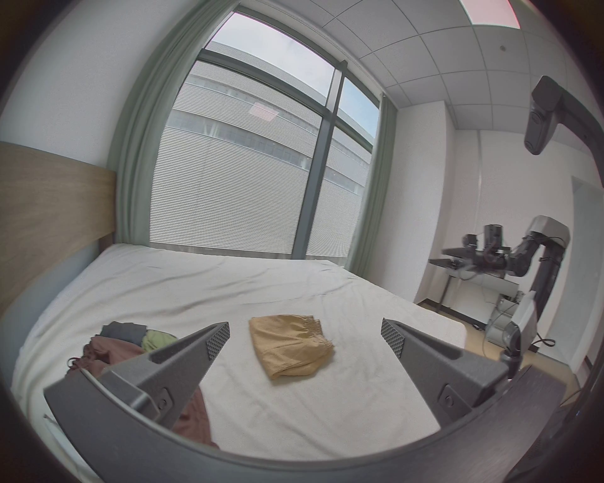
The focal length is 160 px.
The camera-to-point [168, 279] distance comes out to sixty-two centimetres.
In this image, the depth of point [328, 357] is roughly forty-six centimetres.
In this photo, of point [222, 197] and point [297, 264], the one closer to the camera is point [222, 197].
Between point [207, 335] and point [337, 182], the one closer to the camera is point [207, 335].
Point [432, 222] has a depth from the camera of one hundred sixty-four centimetres.
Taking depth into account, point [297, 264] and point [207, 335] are one hundred thirty-six centimetres apart.
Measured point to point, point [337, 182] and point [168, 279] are one hundred seventy-six centimetres apart.
